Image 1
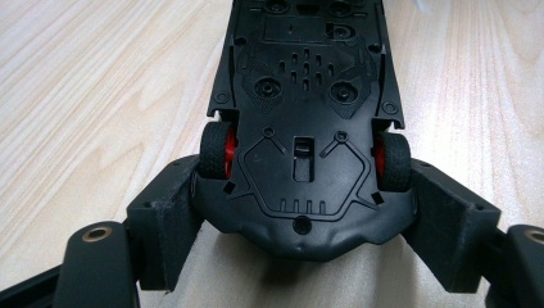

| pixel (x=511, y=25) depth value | 5.7 inches. |
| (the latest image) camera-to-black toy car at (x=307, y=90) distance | 3.5 inches. |
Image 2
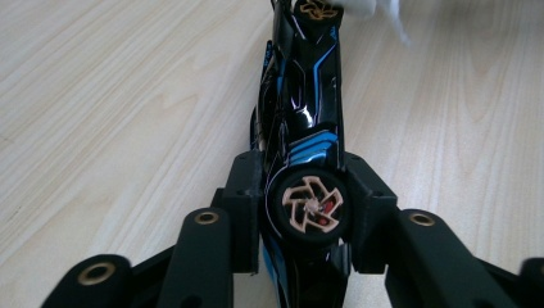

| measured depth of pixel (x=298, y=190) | 3.1 inches. |
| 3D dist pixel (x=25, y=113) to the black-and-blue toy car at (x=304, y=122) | 7.7 inches. |
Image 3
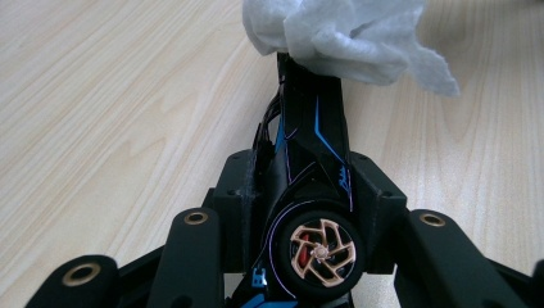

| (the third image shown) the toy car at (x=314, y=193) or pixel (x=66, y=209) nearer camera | The toy car at (x=314, y=193). |
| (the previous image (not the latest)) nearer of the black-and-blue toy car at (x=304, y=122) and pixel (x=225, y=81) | The black-and-blue toy car at (x=304, y=122). |
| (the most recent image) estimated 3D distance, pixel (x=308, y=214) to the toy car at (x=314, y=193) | 0.3 inches. |
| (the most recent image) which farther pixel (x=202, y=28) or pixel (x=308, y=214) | Pixel (x=202, y=28). |
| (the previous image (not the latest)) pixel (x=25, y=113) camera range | 7.1 inches. |
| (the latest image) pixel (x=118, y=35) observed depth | 9.6 inches. |
